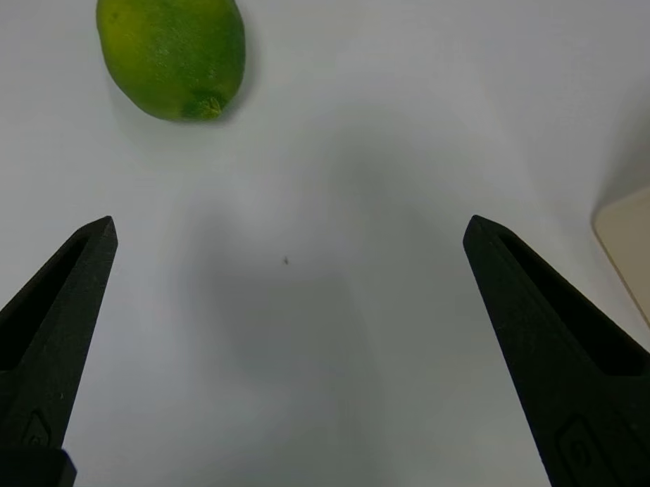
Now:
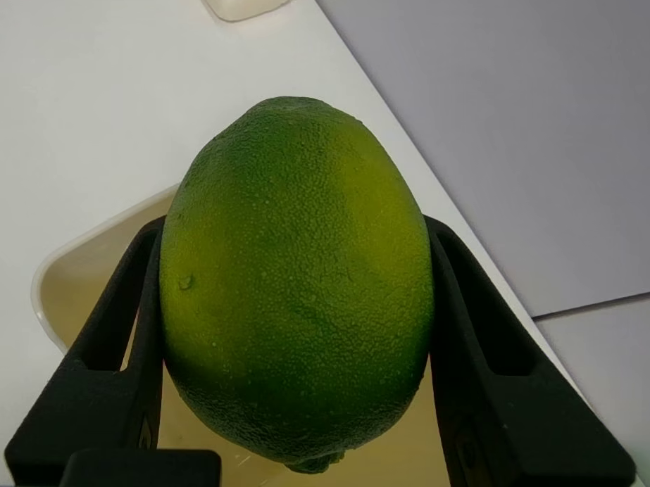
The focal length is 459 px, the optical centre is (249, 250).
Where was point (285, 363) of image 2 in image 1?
moved
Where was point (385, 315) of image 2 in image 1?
moved
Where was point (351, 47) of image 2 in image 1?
out of view
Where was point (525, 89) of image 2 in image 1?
out of view
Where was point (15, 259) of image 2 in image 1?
[489, 137]
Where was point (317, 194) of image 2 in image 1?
moved
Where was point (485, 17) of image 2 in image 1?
out of view
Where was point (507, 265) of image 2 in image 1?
out of view
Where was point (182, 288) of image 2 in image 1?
moved
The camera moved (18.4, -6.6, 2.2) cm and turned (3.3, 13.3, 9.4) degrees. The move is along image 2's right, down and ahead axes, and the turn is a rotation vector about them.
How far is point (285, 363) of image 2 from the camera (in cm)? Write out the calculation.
Match in image 1: it moved, so can't triangulate
Depth ≈ 8.1 cm
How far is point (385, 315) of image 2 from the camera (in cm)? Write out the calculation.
Match in image 1: it moved, so can't triangulate
Depth ≈ 8.4 cm
